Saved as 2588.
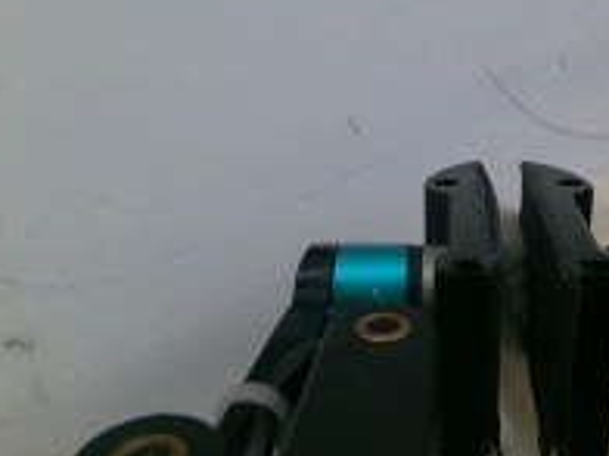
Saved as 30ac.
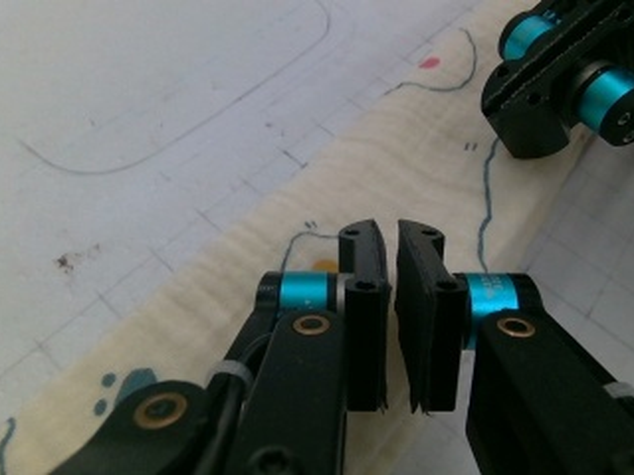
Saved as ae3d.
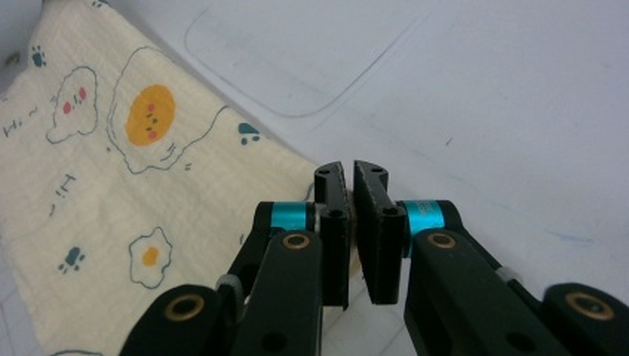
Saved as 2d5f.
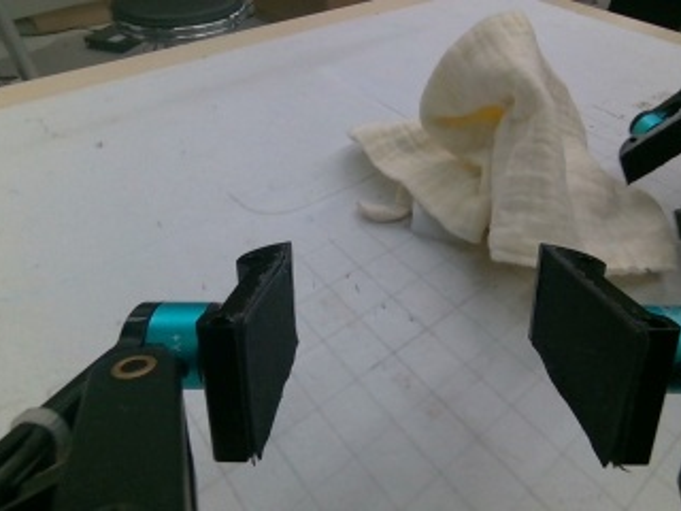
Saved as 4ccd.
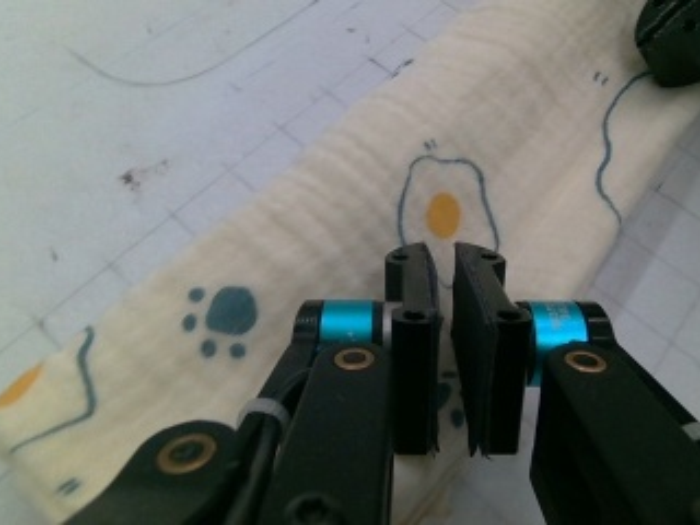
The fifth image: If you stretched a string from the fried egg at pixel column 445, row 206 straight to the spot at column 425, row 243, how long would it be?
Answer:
1.1 cm.
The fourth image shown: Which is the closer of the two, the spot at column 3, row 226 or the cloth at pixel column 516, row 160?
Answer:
The cloth at pixel column 516, row 160.
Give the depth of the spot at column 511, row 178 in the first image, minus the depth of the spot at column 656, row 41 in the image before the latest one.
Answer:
-29.8 cm.
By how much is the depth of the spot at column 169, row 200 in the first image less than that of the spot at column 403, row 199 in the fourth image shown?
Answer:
11.1 cm.
